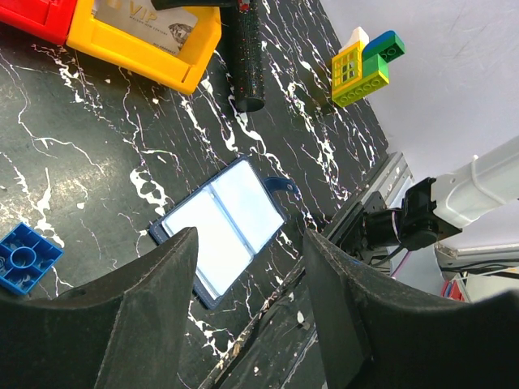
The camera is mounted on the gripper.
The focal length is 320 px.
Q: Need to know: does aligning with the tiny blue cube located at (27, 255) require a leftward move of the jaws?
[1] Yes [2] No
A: [1]
